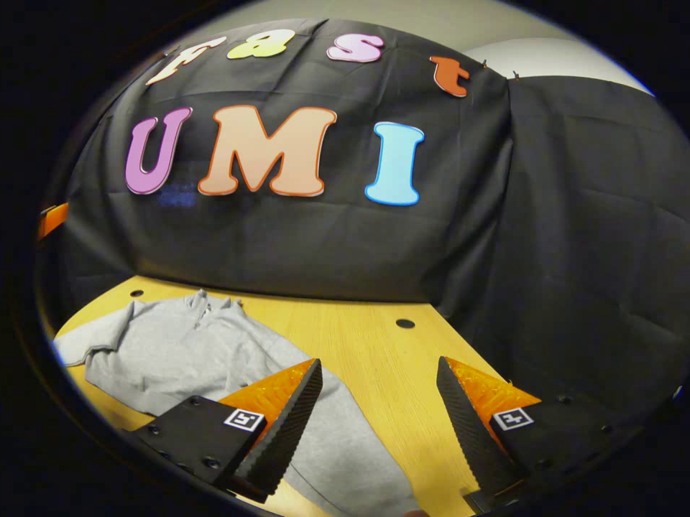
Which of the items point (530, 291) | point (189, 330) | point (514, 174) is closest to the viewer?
point (189, 330)

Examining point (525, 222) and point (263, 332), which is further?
point (525, 222)

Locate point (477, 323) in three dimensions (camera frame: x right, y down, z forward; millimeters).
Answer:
(511, 292, 762)

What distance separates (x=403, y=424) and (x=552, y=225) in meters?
0.744

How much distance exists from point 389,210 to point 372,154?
0.671 feet

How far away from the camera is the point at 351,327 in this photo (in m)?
0.556

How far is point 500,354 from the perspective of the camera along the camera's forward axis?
2.074 ft

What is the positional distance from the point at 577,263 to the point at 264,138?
1.011 meters

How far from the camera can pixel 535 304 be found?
54.0cm

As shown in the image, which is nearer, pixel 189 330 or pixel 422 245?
pixel 189 330

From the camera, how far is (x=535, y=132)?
51.5cm

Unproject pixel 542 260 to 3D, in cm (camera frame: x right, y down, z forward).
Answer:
(61.7, 0.2, 53.3)

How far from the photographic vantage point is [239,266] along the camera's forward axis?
26.07 inches

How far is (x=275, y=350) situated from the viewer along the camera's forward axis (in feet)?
1.335

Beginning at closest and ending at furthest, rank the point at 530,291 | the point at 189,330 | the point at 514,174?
the point at 189,330 → the point at 530,291 → the point at 514,174

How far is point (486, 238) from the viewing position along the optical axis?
708 millimetres

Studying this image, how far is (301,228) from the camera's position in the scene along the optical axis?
2.150 ft

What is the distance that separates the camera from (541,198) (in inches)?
21.13

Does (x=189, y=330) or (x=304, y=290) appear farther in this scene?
(x=304, y=290)

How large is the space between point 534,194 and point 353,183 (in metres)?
0.619

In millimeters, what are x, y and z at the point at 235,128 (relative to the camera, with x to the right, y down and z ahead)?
(-345, -430, 524)

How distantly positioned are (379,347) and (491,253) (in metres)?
0.582

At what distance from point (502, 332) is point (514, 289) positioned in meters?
0.187
